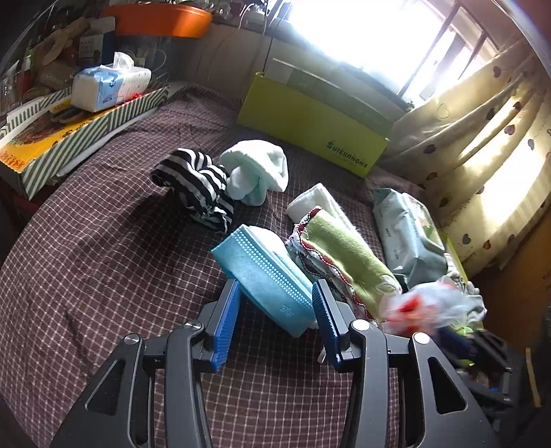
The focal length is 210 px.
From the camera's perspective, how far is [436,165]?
1.663ft

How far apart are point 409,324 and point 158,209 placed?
215 mm

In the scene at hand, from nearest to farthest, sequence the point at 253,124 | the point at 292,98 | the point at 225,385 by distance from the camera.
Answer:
the point at 225,385 → the point at 292,98 → the point at 253,124

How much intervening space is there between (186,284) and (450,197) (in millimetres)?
863

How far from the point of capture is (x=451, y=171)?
1.667 ft

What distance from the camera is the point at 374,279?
0.16m

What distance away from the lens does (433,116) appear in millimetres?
431

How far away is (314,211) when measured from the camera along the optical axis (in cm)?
18.0

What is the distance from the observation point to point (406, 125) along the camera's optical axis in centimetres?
47.8

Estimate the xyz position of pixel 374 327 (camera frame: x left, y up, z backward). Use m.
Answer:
(-0.041, -0.039, -0.073)

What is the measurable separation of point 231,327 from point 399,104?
0.68 meters

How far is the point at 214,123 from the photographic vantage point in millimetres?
294

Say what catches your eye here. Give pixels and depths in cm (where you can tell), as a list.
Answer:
- green carton (310, 124): 33.0 cm
- tissue pack (110, 84)
- light-blue pouch (265, 276): 13.2 cm
- folded green cloth (344, 262): 16.5 cm
- white towel (320, 203)
- checked bedspread (103, 258): 11.4 cm

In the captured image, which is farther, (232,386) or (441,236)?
(441,236)

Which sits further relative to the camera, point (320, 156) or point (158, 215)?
point (320, 156)

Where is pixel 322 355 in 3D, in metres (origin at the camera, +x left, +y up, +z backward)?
(-0.038, -0.096, -0.140)

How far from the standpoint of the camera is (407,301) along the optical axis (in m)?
0.12

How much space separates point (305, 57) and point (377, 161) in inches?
14.65
